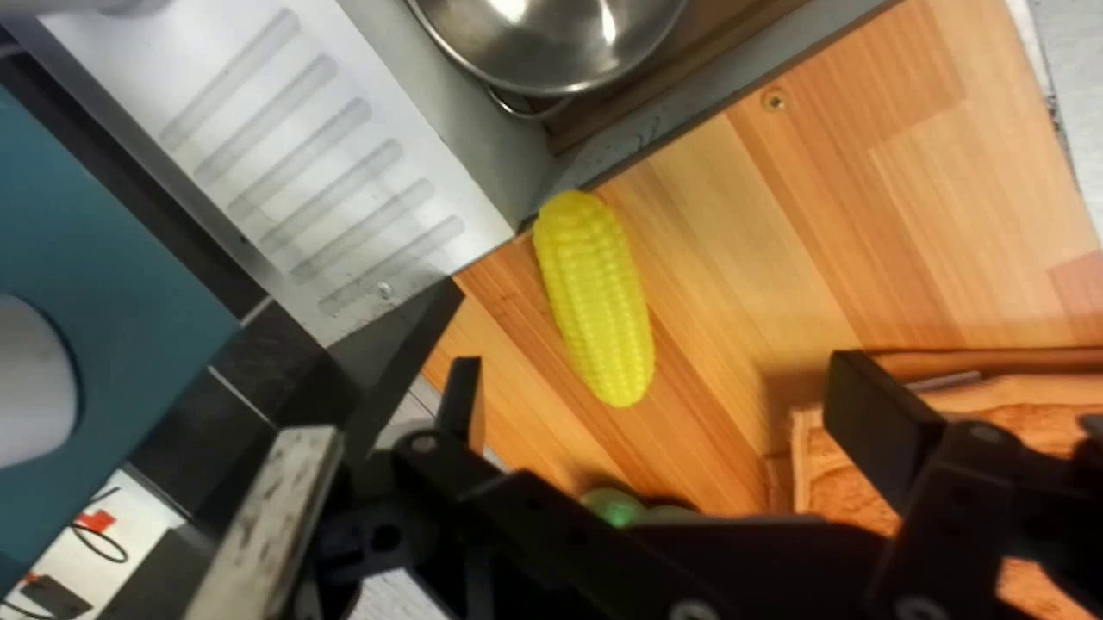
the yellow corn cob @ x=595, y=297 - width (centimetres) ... 3
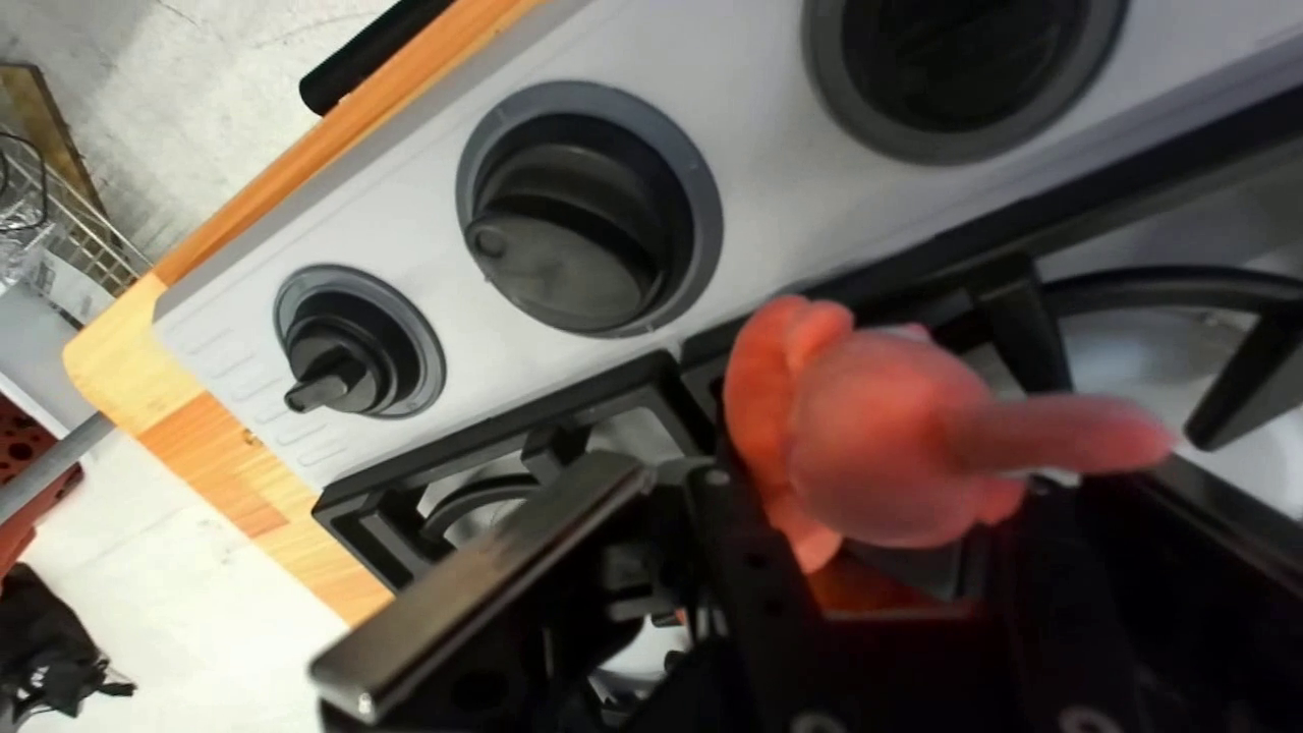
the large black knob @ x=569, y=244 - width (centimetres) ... 5
